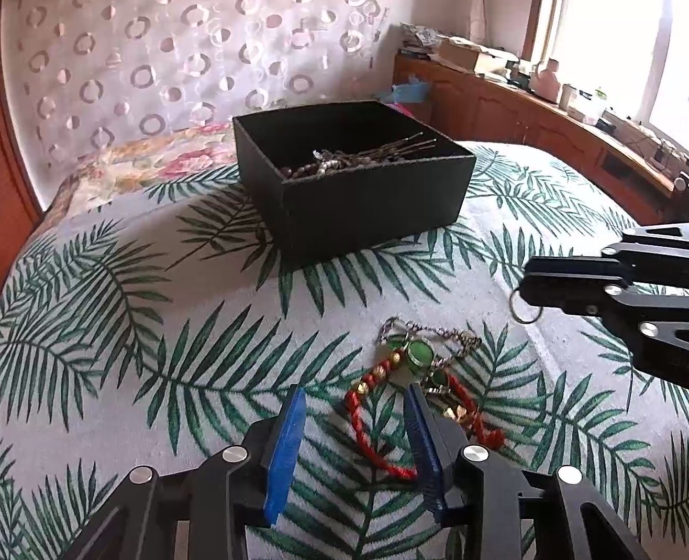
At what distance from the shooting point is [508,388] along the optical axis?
0.134 meters

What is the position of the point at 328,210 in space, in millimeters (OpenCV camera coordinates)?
(-8, -35, 162)

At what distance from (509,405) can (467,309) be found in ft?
0.191

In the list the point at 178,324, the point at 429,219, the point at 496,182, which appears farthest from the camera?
the point at 496,182

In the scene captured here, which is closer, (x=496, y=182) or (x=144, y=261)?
(x=144, y=261)

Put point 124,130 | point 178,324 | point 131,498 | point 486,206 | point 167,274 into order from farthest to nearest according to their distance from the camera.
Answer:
point 124,130, point 486,206, point 167,274, point 178,324, point 131,498

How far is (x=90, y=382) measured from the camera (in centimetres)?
12.2

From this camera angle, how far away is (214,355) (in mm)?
140

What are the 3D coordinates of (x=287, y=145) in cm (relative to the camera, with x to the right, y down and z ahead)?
(-4.6, -10.9, 24.4)

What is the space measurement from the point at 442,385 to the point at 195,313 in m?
0.129

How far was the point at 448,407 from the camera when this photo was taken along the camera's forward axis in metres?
0.127

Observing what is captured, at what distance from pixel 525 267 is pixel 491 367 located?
55mm

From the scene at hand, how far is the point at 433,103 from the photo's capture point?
5.551ft

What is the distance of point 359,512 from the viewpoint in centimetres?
9.6

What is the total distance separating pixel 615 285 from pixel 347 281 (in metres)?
0.138

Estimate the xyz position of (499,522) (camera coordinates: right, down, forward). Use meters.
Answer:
(0.031, 0.048, 0.046)

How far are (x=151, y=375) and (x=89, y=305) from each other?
0.263ft

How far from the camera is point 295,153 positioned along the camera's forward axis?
0.249 metres

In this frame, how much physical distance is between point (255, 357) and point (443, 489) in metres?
0.103

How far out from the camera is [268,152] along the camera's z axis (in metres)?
0.239

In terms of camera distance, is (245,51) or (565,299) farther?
(245,51)

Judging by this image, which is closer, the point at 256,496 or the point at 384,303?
the point at 256,496

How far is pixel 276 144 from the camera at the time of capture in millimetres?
239
